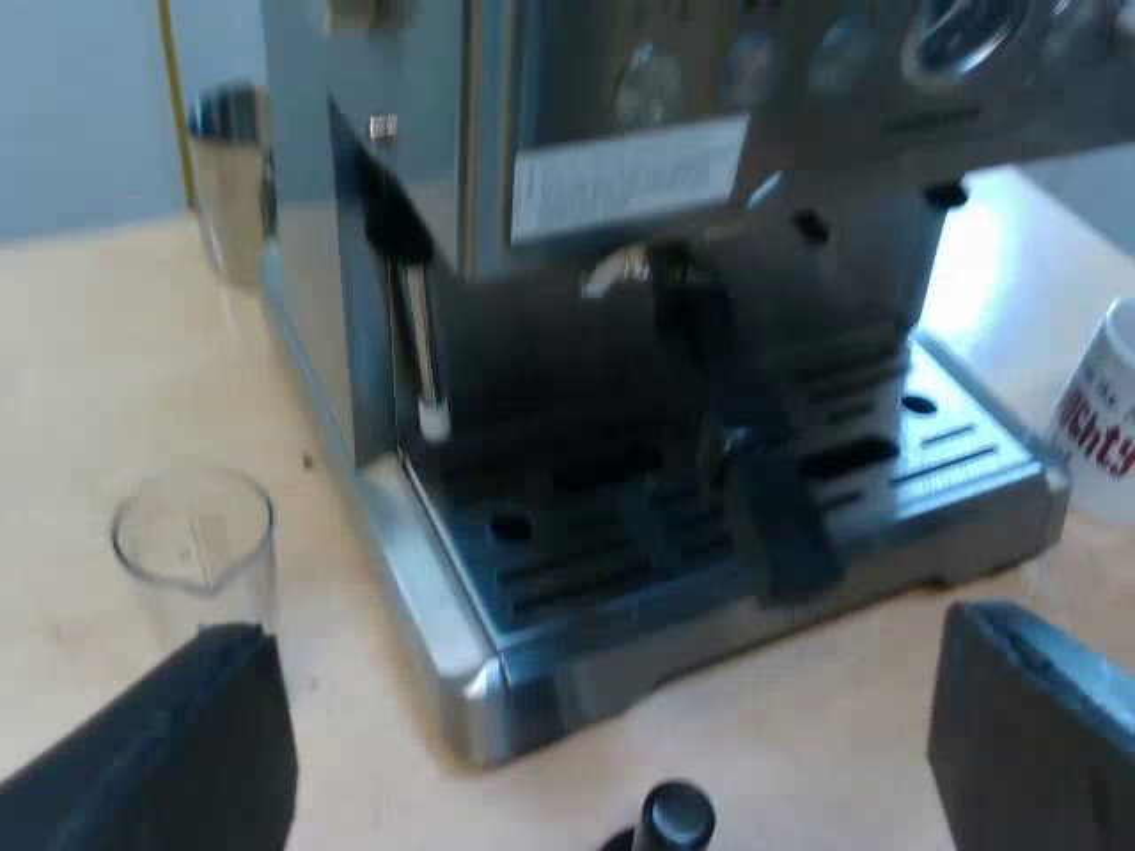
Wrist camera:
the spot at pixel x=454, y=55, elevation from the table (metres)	0.285
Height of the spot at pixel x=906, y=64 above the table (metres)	0.273
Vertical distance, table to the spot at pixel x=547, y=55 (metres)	0.289
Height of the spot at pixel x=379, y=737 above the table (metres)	0.000
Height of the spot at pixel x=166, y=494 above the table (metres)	0.111
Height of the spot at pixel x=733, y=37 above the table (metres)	0.288
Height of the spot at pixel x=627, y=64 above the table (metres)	0.285
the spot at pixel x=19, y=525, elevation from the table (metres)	0.000
